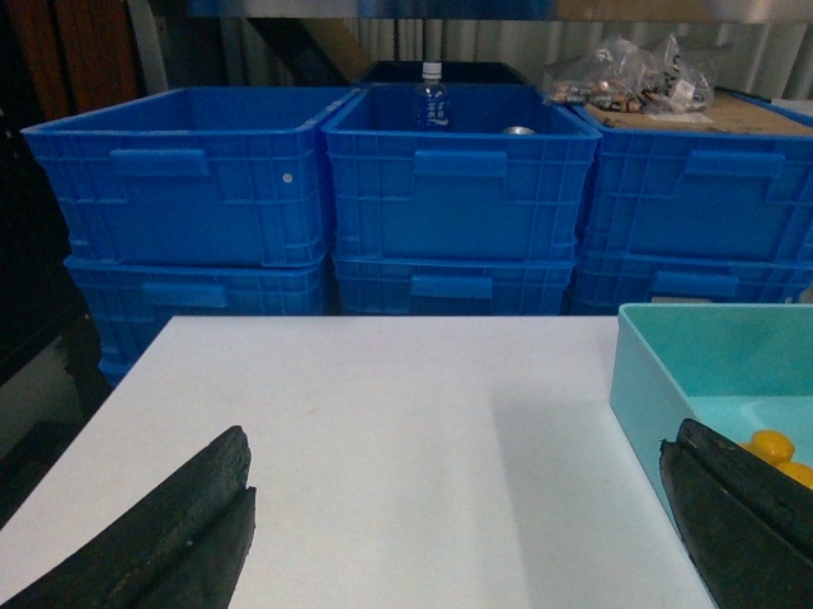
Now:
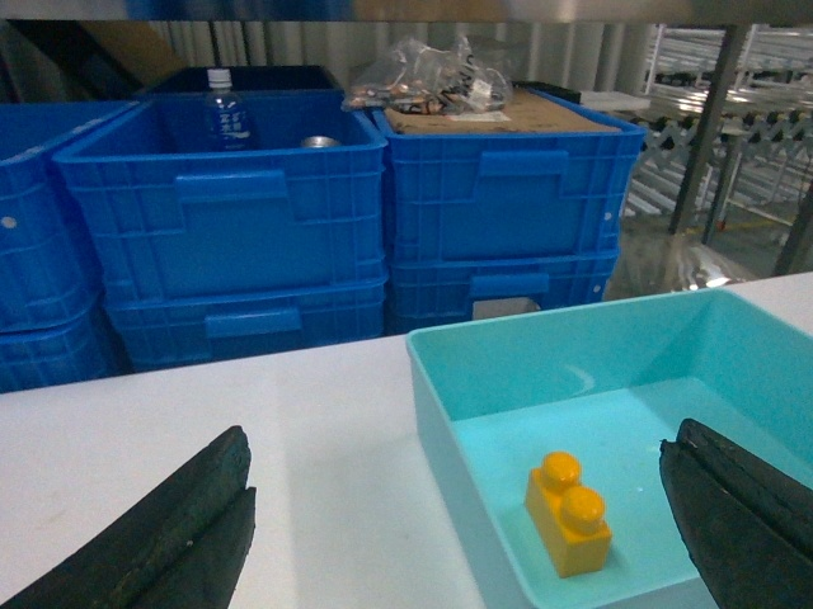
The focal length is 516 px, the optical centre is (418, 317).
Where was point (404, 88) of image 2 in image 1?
[605, 86]
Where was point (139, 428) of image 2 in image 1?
[362, 358]
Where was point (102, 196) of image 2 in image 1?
[353, 162]
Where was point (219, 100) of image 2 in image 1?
[428, 90]
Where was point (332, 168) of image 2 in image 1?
[548, 154]
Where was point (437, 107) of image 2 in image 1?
[637, 105]
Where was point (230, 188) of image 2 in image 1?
[459, 164]
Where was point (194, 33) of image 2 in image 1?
[380, 30]
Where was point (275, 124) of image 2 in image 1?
[469, 115]
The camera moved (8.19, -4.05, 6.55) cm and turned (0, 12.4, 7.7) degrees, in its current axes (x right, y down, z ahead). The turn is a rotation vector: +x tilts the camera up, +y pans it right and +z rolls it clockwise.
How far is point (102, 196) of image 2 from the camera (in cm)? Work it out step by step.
Match in image 1: (353, 162)
Lens distortion: small
With the camera's turn undone = (353, 162) rotated by (0, -12.4, -7.7) degrees = (213, 172)
Parallax in x = 213 - 102 = 111 px
Pixels from centre = 213 - 418 = -205 px
Depth = (focal length * move right - pixels from centre * move ahead) / parallax = (516 * 8.19 - (-205) * 6.55) / 111 = (4226.04 - (-1342.75)) / 111 = 5568.79 / 111 = 50.2 cm
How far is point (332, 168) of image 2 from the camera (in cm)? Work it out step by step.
Match in image 1: (548, 154)
Lens distortion: small
With the camera's turn undone = (548, 154) rotated by (0, -12.4, -7.7) degrees = (412, 150)
Parallax in x = 412 - 332 = 80 px
Pixels from centre = 412 - 418 = -6 px
Depth = (focal length * move right - pixels from centre * move ahead) / parallax = (516 * 8.19 - (-6) * 6.55) / 80 = (4226.04 - (-39.3)) / 80 = 4265.34 / 80 = 53.3 cm
